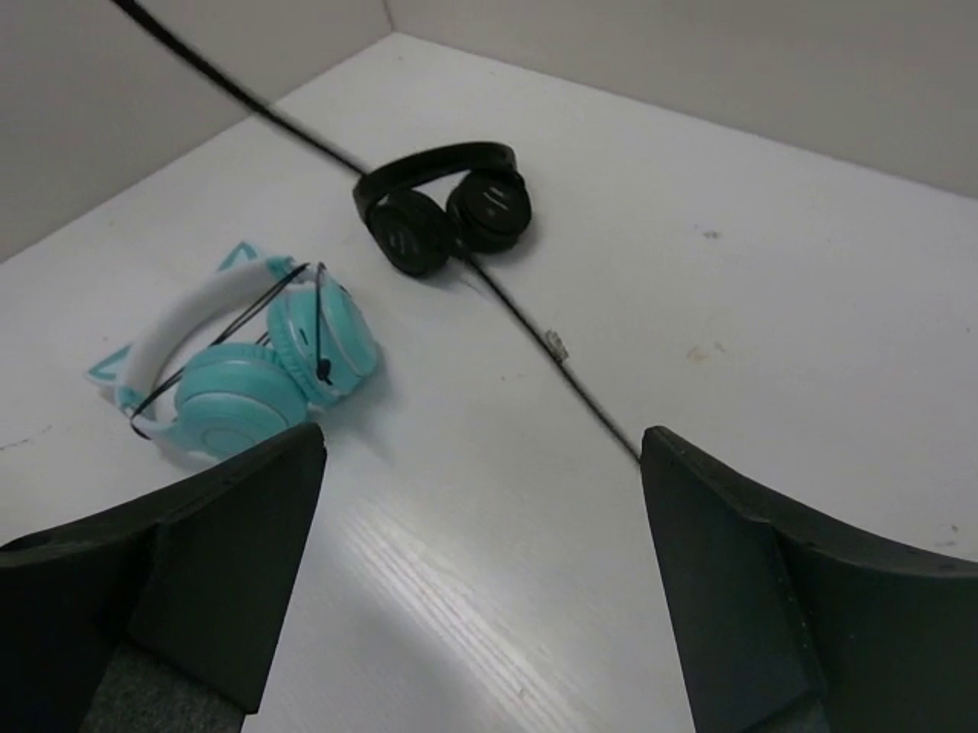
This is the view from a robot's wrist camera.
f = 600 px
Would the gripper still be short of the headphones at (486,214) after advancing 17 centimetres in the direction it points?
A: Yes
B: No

A

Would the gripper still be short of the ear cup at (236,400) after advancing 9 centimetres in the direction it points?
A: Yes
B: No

A

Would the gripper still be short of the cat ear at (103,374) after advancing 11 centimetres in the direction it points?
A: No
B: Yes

B

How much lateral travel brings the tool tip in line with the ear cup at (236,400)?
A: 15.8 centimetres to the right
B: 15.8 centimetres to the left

B

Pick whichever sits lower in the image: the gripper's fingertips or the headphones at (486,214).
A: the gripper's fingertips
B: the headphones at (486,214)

A

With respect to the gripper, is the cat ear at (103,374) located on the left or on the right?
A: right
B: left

B

